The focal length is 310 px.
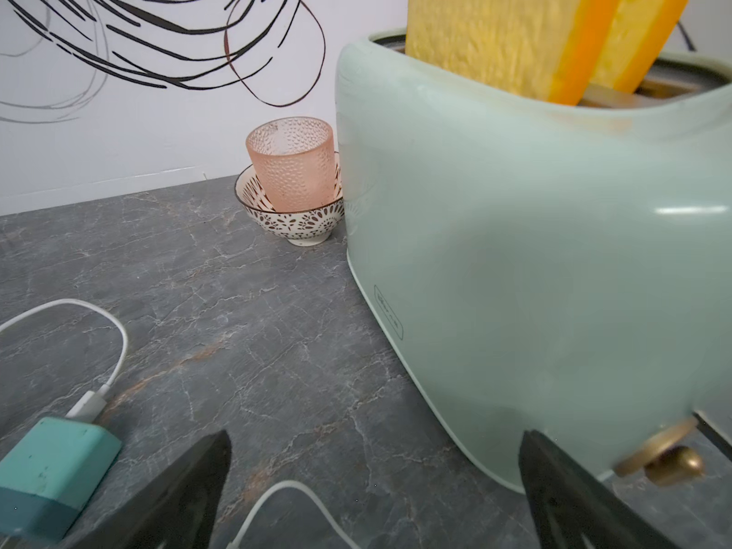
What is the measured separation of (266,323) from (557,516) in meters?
0.215

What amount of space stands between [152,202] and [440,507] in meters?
0.420

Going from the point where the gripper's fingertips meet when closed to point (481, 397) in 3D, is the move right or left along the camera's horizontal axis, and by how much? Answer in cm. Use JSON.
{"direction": "right", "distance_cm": 4.6}

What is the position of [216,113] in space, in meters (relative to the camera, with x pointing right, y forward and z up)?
(-0.196, 0.409, 0.198)

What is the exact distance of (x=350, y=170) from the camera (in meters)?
0.193

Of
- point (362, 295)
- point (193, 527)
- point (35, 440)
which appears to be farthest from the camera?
point (362, 295)

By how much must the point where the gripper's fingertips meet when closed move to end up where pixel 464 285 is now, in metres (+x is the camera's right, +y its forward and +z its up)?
(0.034, 0.018, 0.046)

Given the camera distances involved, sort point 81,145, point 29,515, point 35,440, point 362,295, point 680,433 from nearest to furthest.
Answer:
1. point 680,433
2. point 29,515
3. point 35,440
4. point 362,295
5. point 81,145

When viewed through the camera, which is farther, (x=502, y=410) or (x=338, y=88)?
(x=338, y=88)

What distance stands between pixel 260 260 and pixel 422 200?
0.217 metres

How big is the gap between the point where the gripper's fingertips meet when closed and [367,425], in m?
0.102

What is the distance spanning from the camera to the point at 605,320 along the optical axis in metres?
0.081

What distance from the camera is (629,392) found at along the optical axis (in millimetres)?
95

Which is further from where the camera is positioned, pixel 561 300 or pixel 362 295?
pixel 362 295

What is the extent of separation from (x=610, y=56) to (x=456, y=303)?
11.0cm

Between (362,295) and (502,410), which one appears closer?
(502,410)

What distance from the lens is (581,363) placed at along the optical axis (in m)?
0.092

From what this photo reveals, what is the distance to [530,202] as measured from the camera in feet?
0.266

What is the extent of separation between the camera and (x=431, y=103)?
108 millimetres

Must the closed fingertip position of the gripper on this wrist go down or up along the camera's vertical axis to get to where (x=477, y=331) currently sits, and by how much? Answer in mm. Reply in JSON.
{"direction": "up", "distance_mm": 30}

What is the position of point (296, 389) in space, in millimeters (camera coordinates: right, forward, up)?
(-47, 209, -72)

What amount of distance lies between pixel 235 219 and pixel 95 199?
23.2 cm

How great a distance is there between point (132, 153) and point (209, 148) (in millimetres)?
92

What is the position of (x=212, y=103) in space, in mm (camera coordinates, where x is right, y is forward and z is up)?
(-198, 401, 205)

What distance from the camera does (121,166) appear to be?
41.3 cm

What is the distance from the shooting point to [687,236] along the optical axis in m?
0.065

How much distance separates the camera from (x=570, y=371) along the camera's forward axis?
9.5 centimetres
